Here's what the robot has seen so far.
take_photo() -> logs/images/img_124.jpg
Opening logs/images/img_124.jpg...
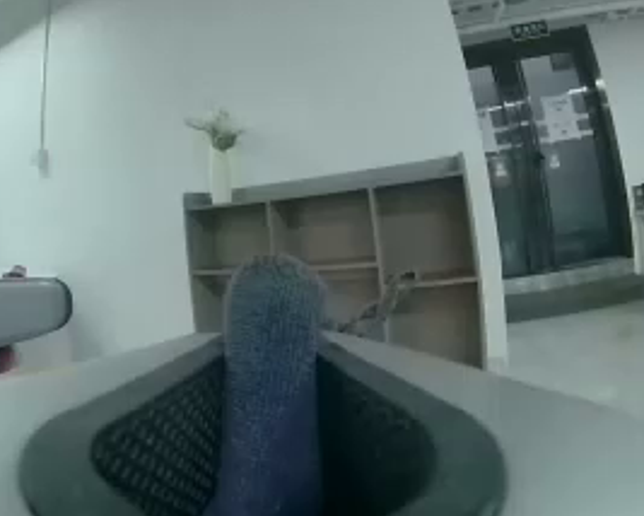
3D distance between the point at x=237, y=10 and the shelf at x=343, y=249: 36.5 in
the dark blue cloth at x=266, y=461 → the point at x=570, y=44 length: 165.6 in
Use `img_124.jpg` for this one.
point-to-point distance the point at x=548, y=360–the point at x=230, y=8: 112.9 in
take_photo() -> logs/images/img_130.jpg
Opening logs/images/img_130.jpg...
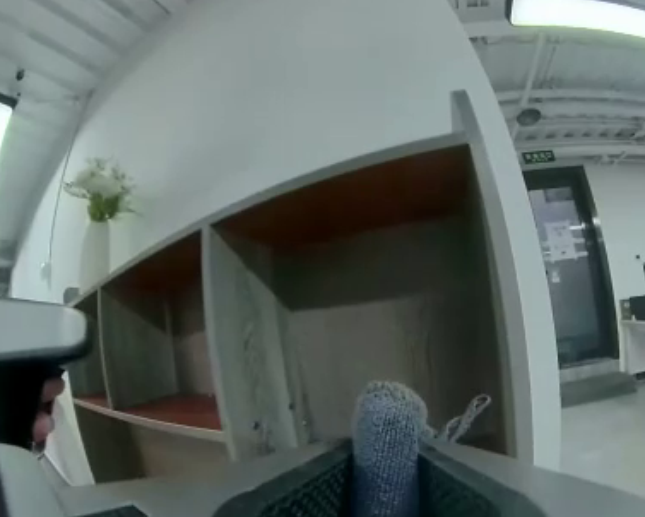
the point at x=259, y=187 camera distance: 16.6 in
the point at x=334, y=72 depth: 16.2 in
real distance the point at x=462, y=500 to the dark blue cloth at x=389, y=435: 1.3 in
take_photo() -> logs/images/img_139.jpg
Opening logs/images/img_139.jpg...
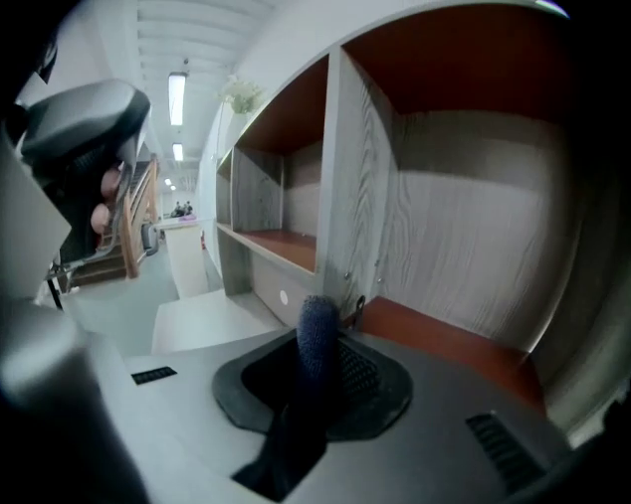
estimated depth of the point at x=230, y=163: 14.9 in
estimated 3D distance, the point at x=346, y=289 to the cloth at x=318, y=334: 2.8 in
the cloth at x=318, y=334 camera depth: 3.4 in
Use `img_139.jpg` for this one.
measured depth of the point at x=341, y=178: 4.1 in
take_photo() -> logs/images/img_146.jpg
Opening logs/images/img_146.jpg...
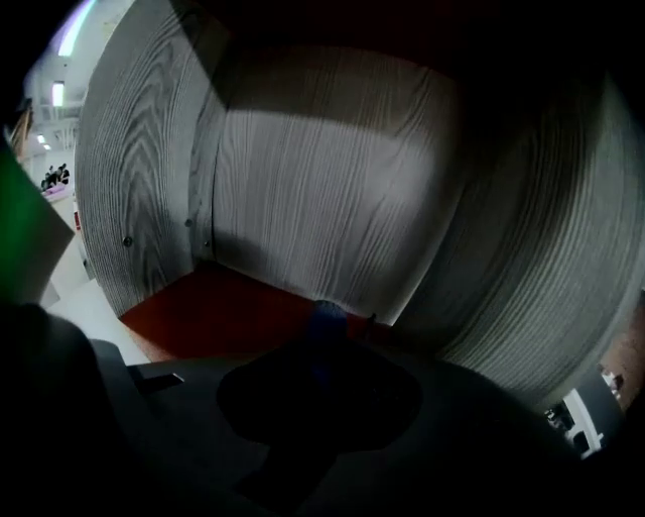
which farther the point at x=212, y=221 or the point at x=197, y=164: the point at x=212, y=221
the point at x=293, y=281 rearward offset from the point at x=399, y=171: 2.5 in
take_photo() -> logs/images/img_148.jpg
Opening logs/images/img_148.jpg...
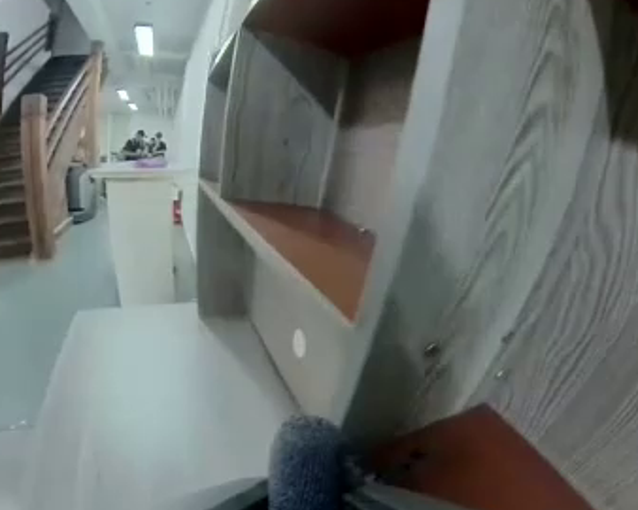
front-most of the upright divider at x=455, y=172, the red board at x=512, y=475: the upright divider
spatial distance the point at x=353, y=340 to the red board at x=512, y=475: 5.0 in
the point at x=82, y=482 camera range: 9.1 in
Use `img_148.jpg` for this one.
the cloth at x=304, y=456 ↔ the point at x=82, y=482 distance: 16.7 in
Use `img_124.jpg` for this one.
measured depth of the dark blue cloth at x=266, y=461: 3.7 in
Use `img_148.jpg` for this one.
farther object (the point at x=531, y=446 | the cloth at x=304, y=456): the point at x=531, y=446
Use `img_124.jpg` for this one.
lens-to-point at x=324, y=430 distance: 4.1 in
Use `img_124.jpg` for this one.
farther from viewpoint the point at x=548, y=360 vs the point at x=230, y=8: the point at x=548, y=360
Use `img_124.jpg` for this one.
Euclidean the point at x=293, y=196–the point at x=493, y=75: 123.5 in
